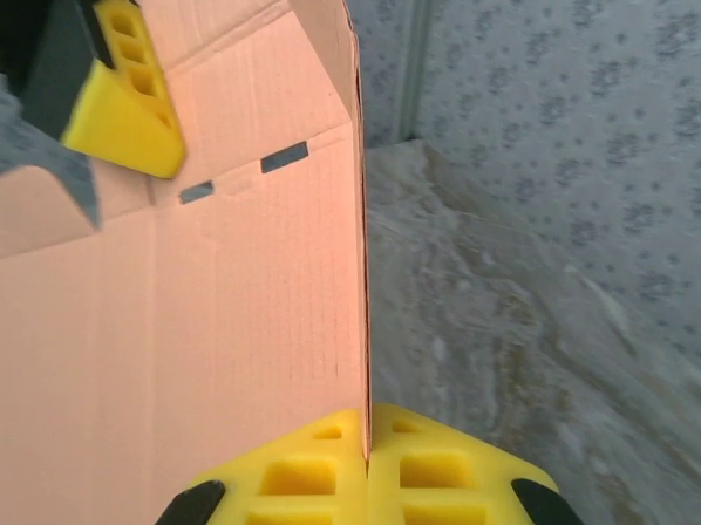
camera to the spot at <93, 393> distance pls
(in centimetres)
19.1 cm
is the spot at <246, 300> more distant from the lens than the spot at <380, 411>
Reply YES or NO.
YES
How far into the scene is the spot at <136, 14>, counting from the camera in centimetres?
16.8 cm
Looking at this photo, what's the depth of the spot at <97, 271> in centimetres?
19.5 cm
i need the depth for the spot at <603, 483>
(in centimetres)
40.7 cm
How far is the spot at <246, 300> to the spot at <12, 287> in centimetres?
15.7 cm
The spot at <93, 393> from the spot at <380, 411>, distance in centimetres?
15.5 cm
